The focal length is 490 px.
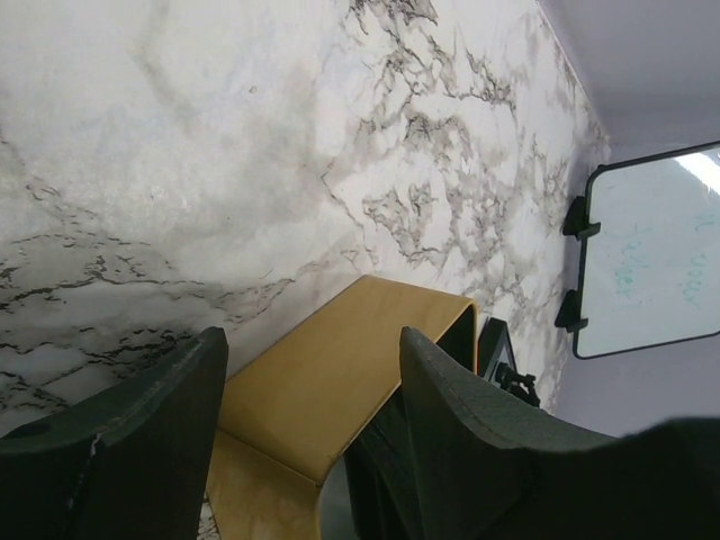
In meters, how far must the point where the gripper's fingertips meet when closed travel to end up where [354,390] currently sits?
0.021

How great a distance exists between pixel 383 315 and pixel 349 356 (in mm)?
26

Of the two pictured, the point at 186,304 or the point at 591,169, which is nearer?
the point at 186,304

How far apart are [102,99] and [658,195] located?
59.9 centimetres

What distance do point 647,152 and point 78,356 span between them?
0.836m

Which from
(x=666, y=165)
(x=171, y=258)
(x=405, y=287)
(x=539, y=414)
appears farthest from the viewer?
(x=666, y=165)

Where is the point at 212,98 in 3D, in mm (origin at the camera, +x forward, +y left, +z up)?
(136, 42, 48)

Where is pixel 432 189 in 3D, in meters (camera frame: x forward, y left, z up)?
(0.266, -0.039, 0.043)

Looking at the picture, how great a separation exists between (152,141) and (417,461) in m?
0.104

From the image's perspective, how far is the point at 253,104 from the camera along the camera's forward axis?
14.9 cm

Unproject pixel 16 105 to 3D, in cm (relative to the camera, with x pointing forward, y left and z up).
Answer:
(9.5, 7.0, 3.4)

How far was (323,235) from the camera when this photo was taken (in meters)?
0.191

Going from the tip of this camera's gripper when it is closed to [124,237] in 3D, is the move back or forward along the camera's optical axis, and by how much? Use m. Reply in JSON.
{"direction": "back", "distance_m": 0.027}

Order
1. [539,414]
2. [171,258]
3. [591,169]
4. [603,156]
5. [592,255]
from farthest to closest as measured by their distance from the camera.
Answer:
[603,156], [591,169], [592,255], [171,258], [539,414]

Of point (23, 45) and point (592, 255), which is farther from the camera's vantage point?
point (592, 255)

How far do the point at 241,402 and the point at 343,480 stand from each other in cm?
7.8

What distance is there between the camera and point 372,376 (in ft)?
0.507

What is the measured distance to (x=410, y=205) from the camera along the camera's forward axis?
0.813ft

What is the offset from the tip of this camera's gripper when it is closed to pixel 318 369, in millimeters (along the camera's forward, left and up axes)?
(12, -1, -12)

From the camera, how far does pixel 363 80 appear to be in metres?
0.195

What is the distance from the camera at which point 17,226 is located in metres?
0.100

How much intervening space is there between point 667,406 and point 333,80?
32.55 inches

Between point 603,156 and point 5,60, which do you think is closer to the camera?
point 5,60

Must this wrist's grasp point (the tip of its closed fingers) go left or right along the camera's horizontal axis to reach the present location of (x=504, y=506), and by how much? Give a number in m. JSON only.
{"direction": "right", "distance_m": 0.033}

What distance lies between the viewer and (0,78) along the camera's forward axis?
92mm

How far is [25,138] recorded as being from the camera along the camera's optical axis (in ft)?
0.321

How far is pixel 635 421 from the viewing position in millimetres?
803
